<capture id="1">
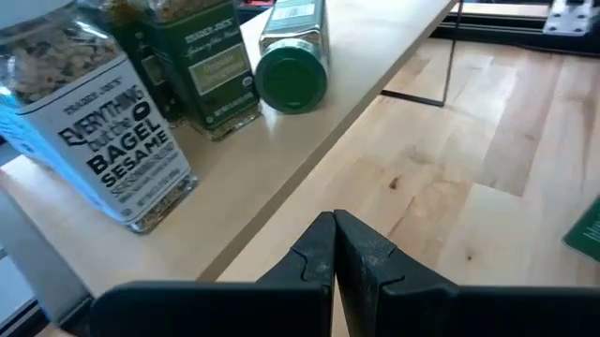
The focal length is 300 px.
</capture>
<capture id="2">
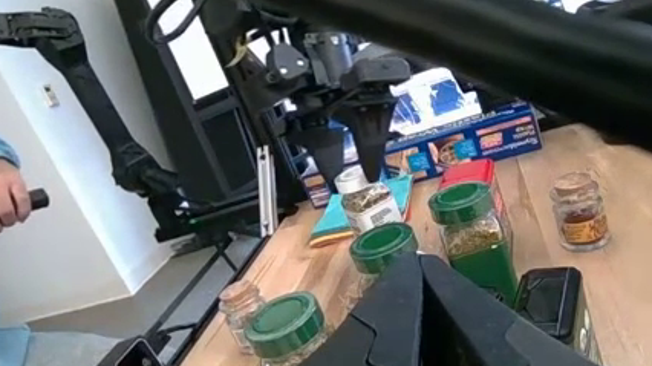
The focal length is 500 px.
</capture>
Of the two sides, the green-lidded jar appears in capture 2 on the right.
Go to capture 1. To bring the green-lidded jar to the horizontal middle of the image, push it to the right.
